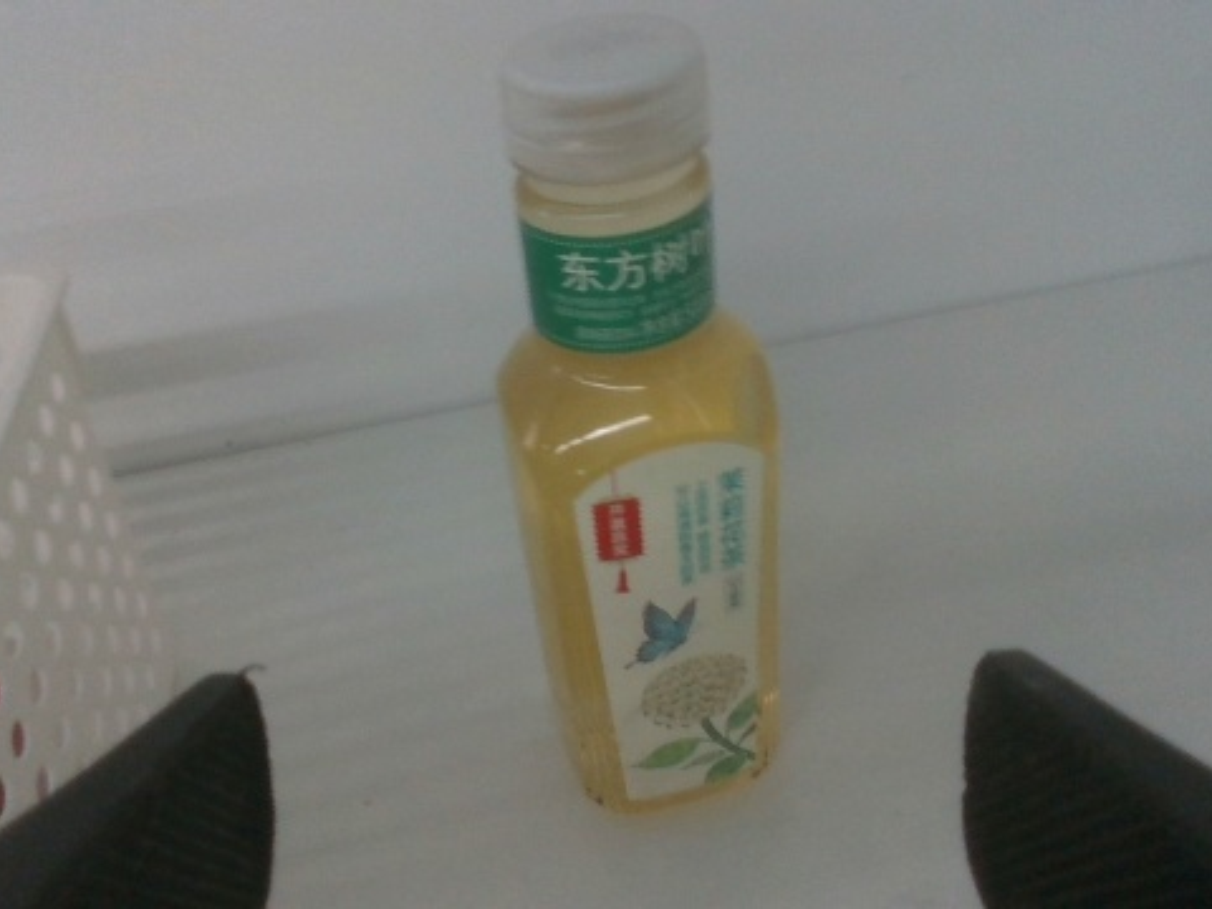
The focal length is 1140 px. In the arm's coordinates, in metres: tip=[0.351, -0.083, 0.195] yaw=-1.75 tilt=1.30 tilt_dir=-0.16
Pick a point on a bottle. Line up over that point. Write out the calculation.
Bottle: at (637, 395)
Spot straight below the gripper: below the picture
Offset right in the picture ≈ 0.006 m
Offset up in the picture ≈ 0.121 m
Picture right, in the arm's axes = (cos(yaw), sin(yaw)) = (cos(-1.75), sin(-1.75)) = (-0.178, -0.984)
Picture up, in the arm's axes = (-sin(yaw), cos(yaw)) = (0.984, -0.178)
Move = offset right × picture right + offset up × picture up = 0.006 × (-0.178, -0.984) + 0.121 × (0.984, -0.178) = (0.118, -0.027) m
New position = tip + move = (0.351, -0.083) + (0.118, -0.027) = (0.469, -0.110) m
Length of the move = √(0.118² + (-0.027)²) = 0.121 m
Lined up before the move (within 0.02 m)? 0.121 ≥ 0.02, so no
